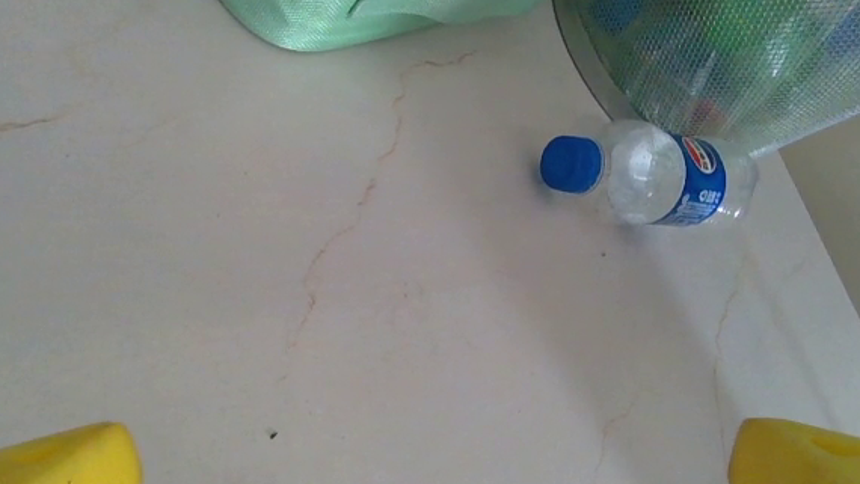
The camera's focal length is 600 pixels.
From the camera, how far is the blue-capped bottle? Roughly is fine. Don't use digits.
thirty-three centimetres

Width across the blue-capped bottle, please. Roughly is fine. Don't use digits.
five centimetres

